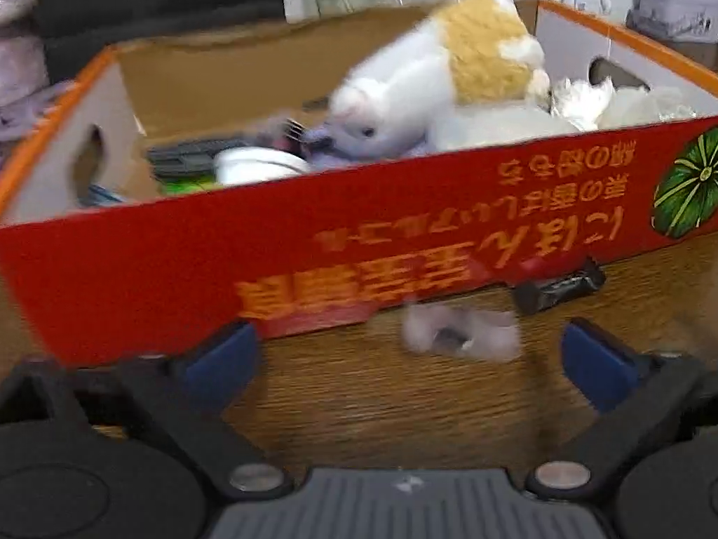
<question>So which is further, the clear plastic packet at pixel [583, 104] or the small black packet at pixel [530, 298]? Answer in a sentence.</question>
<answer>Depth comparison of the clear plastic packet at pixel [583, 104] and the small black packet at pixel [530, 298]: the farther is the clear plastic packet.</answer>
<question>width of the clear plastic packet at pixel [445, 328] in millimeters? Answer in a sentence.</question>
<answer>The estimated width of the clear plastic packet at pixel [445, 328] is 18 mm.</answer>
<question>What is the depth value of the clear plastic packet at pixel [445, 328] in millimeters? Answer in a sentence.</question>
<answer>The clear plastic packet at pixel [445, 328] lies at roughly 181 mm from the camera.</answer>
